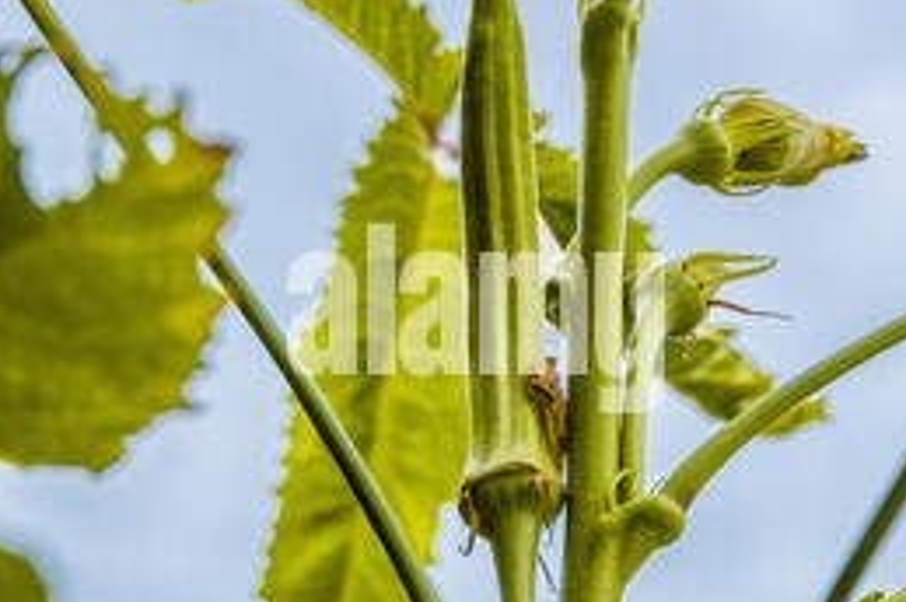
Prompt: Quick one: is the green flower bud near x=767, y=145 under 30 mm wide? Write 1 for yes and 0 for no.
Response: 1

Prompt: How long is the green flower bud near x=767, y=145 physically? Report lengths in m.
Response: 0.037 m.

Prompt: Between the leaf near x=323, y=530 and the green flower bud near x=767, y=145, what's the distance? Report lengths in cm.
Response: 15.5 cm.

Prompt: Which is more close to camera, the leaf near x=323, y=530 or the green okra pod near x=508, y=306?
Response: The green okra pod.

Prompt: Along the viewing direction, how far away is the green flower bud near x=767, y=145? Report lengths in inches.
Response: 19.3 in.

